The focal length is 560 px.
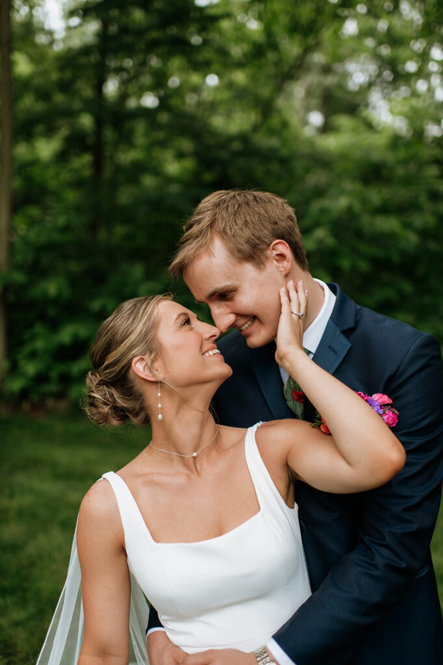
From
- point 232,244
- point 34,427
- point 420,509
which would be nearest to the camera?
point 420,509

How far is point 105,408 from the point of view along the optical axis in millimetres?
2506

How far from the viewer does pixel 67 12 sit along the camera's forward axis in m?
8.02

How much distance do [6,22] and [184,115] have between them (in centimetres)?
273

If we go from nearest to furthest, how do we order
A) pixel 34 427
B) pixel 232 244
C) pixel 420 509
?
pixel 420 509
pixel 232 244
pixel 34 427

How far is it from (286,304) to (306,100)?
12500 millimetres

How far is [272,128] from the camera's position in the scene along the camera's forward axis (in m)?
10.8

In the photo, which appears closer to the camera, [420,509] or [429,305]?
[420,509]

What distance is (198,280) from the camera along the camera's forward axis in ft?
8.19

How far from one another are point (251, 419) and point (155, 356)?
1.91 ft

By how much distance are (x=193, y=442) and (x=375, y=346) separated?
2.82ft

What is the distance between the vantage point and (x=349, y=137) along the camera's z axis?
9875 mm

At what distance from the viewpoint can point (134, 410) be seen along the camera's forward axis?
253 centimetres

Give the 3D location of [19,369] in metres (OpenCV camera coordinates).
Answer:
(-3.12, 0.57, 8.67)

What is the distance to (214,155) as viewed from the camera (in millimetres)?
8883

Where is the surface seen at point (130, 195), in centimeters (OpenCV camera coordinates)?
(-145, -219, 897)

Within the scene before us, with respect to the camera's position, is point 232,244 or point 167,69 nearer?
point 232,244

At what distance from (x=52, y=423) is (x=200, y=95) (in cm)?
651

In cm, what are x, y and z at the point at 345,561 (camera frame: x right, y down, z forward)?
(46, 84, 206)

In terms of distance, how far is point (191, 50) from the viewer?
27.9 feet

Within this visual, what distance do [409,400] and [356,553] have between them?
0.59m

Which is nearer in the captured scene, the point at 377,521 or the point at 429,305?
the point at 377,521

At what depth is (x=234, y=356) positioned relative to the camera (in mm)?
2748
